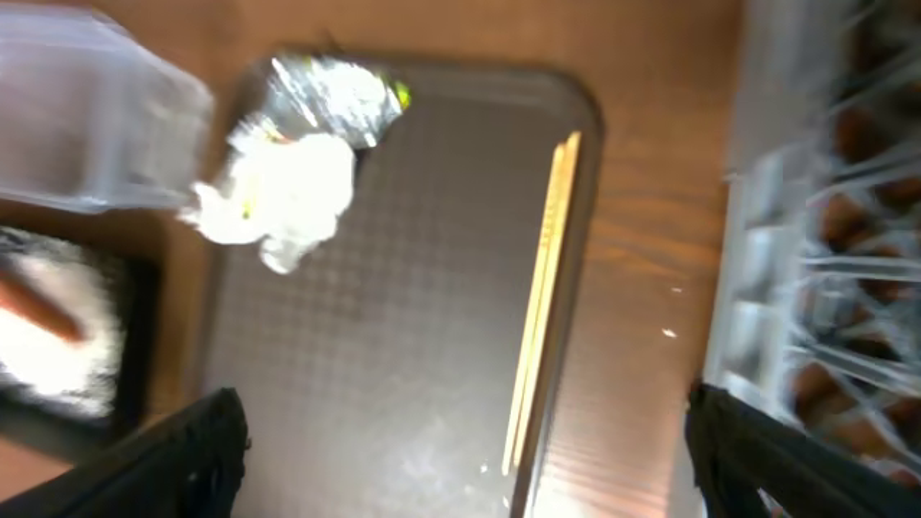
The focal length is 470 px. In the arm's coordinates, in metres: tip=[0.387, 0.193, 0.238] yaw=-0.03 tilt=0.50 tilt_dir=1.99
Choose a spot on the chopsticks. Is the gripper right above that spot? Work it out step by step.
Chopsticks: at (544, 301)
Going straight down, the gripper lands at: (537, 312)
Offset right in the picture: about 0.005 m
Offset up in the picture: about 0.008 m
Picture right, in the arm's axes = (cos(yaw), sin(yaw)) = (cos(-0.03), sin(-0.03)) = (1.000, -0.030)
Picture up, in the arm's axes = (-sin(yaw), cos(yaw)) = (0.030, 1.000)
Move = offset right * picture right + offset up * picture up = 0.005 * (1.000, -0.030) + 0.008 * (0.030, 1.000) = (0.005, 0.008) m
Target = tip + move = (0.387, 0.193) + (0.005, 0.008) = (0.392, 0.201) m
Length of the move = sqrt(0.005^2 + 0.008^2) = 0.009 m
Lined up (within 0.02 m)? 0.009 < 0.02, so yes
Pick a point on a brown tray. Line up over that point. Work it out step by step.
Brown tray: at (389, 331)
Going straight down, the gripper lands at: (537, 312)
Offset right in the picture: about -0.112 m
Offset up in the picture: about -0.018 m
Picture right, in the arm's axes = (cos(yaw), sin(yaw)) = (cos(-0.03), sin(-0.03)) = (1.000, -0.030)
Picture up, in the arm's axes = (-sin(yaw), cos(yaw)) = (0.030, 1.000)
Move = offset right * picture right + offset up * picture up = -0.112 * (1.000, -0.030) + (-0.018) * (0.030, 1.000) = (-0.113, -0.015) m
Target = tip + move = (0.387, 0.193) + (-0.113, -0.015) = (0.274, 0.178) m
Length of the move = sqrt((-0.113)^2 + (-0.015)^2) = 0.114 m
Lined up before the move (within 0.02 m)? 0.114 >= 0.02, so no
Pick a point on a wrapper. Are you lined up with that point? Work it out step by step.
Wrapper: at (331, 94)
Going straight down, the gripper lands at: (537, 312)
Offset right in the picture: about -0.149 m
Offset up in the picture: about 0.159 m
Picture right, in the arm's axes = (cos(yaw), sin(yaw)) = (cos(-0.03), sin(-0.03)) = (1.000, -0.030)
Picture up, in the arm's axes = (-sin(yaw), cos(yaw)) = (0.030, 1.000)
Move = offset right * picture right + offset up * picture up = -0.149 * (1.000, -0.030) + 0.159 * (0.030, 1.000) = (-0.144, 0.163) m
Target = tip + move = (0.387, 0.193) + (-0.144, 0.163) = (0.243, 0.356) m
Length of the move = sqrt((-0.144)^2 + 0.163^2) = 0.217 m
Lined up (within 0.02 m)? 0.217 >= 0.02, so no
